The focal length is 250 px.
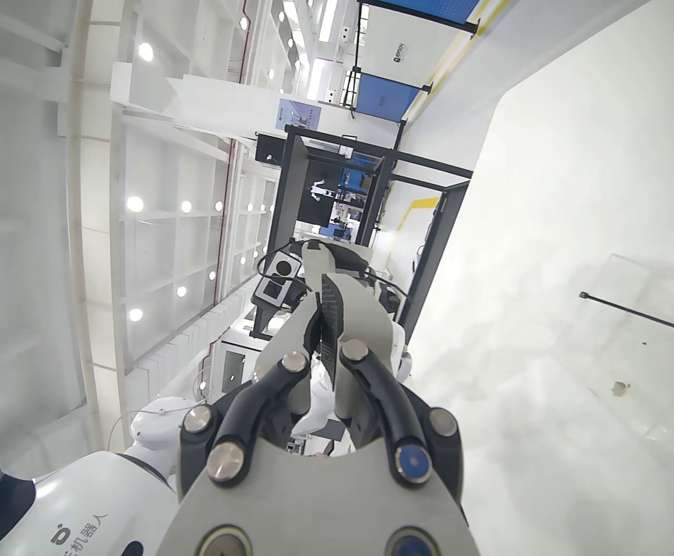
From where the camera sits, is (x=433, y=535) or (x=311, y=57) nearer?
(x=433, y=535)

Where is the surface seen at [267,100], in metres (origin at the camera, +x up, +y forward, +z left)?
(2.138, 3.061, 0.772)

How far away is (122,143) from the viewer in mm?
2606

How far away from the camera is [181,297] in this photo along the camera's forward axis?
4.206m

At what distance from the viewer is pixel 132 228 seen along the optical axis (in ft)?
9.838

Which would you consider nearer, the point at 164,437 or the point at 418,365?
the point at 164,437

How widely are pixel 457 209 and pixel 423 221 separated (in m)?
1.436

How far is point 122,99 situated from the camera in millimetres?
2155

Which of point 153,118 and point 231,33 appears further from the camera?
point 231,33

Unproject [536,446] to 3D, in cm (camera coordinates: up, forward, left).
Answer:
(-17.2, 24.0, -20.7)

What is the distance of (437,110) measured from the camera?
3.098 m

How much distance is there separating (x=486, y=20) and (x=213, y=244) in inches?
191.49

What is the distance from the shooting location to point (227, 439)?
2.46 inches

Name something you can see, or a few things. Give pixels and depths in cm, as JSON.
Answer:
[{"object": "white counter", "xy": [552, 209], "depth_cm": 28.9}]

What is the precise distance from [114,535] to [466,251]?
64.3 cm

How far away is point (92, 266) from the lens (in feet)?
8.162

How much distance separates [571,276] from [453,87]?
11.285 feet

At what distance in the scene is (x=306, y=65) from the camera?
5051mm
